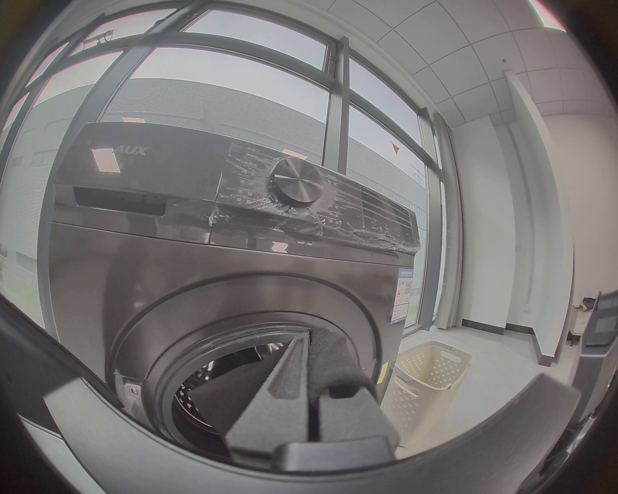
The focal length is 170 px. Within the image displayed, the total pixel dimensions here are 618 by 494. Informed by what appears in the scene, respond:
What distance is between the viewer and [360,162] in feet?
3.708

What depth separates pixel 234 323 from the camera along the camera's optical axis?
0.167 m

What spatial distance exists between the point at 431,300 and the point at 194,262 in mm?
2071

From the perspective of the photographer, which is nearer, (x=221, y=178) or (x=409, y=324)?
(x=221, y=178)

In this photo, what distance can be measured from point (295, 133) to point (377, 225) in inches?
38.64

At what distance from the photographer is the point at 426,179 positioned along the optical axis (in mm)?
1703

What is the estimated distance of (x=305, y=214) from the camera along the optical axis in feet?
0.608

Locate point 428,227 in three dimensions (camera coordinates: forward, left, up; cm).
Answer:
(165.7, -136.9, 21.1)

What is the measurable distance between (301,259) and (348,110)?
49.56 inches

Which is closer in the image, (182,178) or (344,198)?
(182,178)

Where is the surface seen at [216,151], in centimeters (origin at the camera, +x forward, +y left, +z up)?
(14.6, 9.6, 9.8)

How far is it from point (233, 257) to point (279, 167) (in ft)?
0.344

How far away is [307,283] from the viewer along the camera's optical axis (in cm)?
20.4

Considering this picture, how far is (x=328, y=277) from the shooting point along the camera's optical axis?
210mm

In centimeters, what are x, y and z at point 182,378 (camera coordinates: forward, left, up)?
(12.8, 14.1, -14.9)

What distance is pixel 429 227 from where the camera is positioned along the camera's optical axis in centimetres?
164.6

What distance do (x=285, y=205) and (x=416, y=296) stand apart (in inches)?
75.05

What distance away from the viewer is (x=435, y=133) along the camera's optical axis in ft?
5.882

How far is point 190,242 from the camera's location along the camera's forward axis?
137 mm

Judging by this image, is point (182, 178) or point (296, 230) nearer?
point (182, 178)

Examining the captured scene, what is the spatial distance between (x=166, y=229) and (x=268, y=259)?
4.16 inches

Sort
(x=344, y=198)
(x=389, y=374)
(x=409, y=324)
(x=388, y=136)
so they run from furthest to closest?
1. (x=409, y=324)
2. (x=388, y=136)
3. (x=389, y=374)
4. (x=344, y=198)

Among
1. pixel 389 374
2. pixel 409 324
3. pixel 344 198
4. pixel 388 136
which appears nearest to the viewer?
pixel 344 198
